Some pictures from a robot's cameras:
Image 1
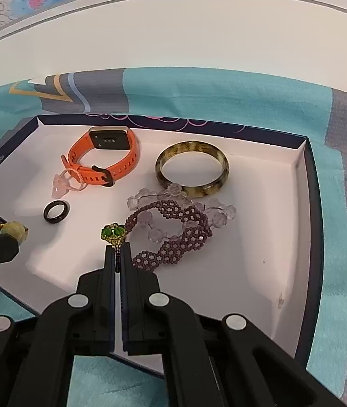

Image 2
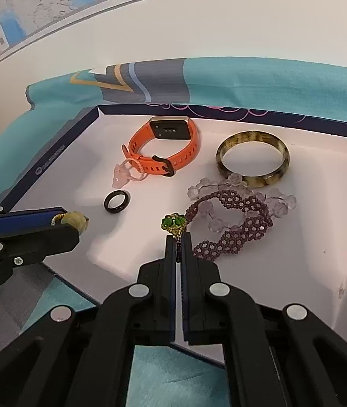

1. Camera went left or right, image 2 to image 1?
Right
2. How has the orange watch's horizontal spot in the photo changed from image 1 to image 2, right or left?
Right
